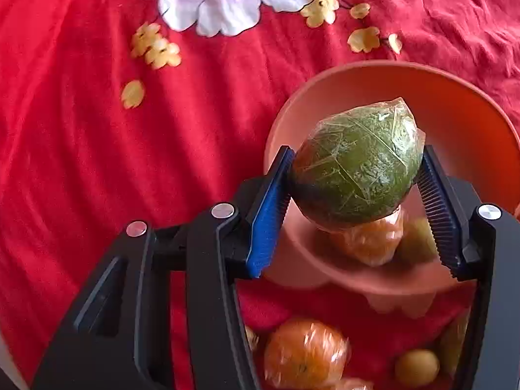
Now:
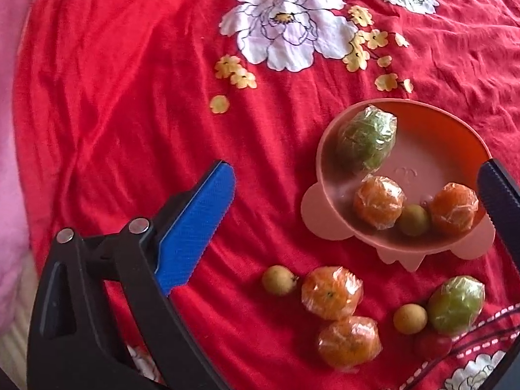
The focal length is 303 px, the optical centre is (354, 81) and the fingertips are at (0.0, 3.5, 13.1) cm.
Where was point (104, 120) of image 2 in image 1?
[16, 132]
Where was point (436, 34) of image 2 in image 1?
out of view
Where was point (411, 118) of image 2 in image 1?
[404, 89]
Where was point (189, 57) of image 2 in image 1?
[102, 33]
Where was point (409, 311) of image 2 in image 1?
[415, 361]
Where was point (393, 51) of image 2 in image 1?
out of view
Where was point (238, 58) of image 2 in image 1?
[158, 25]
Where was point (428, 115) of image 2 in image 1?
[427, 81]
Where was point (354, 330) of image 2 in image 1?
out of view
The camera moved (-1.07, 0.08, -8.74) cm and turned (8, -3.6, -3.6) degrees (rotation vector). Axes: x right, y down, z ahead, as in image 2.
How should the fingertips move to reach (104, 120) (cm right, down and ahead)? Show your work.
Same point in image 1: (16, 132)
Lens distortion: too large to triangulate
Depth ≈ 20.3 cm
Right of the camera ≈ -22.7 cm
Down from the camera ≈ 3.5 cm
Offset = (right, down, depth) − fingertips = (-22.7, 3.5, 20.3) − (0.0, 3.5, 13.1) = (-22.7, 0.0, 7.2) cm
Would the fingertips close on that exact spot? no
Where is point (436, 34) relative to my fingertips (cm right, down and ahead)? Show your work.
Same point in image 1: out of view, so can't triangulate
Depth ≈ 35.2 cm
Right of the camera ≈ 9.9 cm
Down from the camera ≈ -5.7 cm
Offset = (right, down, depth) − fingertips = (9.9, -5.7, 35.2) − (0.0, 3.5, 13.1) = (9.9, -9.2, 22.1) cm
Would the fingertips close on that exact spot? no
